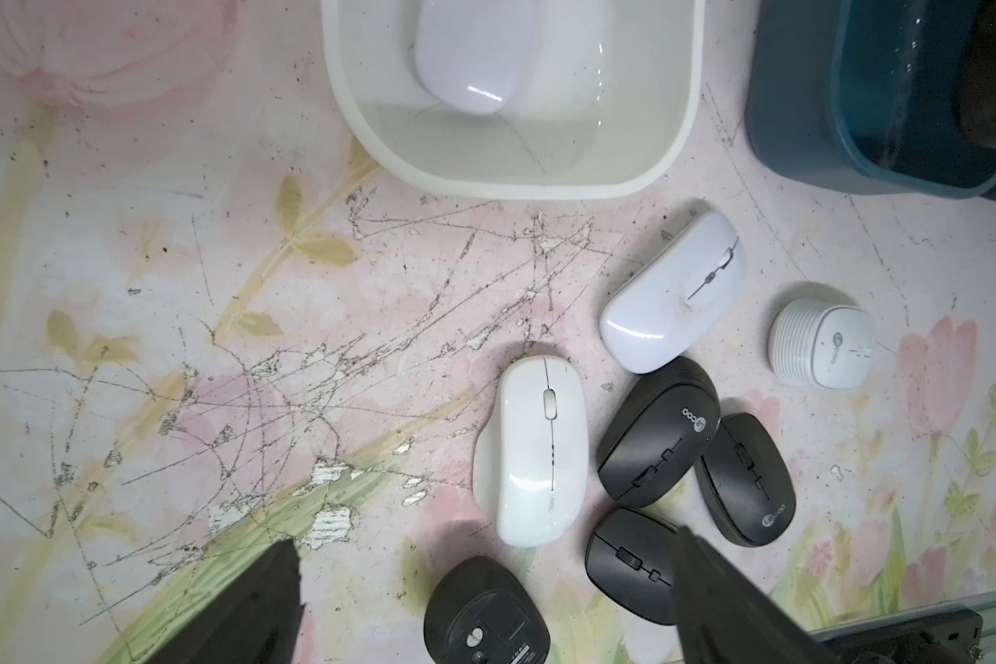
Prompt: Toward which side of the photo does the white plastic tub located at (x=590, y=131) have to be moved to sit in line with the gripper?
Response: Left.

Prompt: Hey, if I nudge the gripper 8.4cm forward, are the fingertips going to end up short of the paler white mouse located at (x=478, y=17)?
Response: Yep.

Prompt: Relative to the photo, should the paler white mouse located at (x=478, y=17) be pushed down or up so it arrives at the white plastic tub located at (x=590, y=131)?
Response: Down.

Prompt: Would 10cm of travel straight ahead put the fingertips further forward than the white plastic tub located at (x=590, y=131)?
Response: Nope.

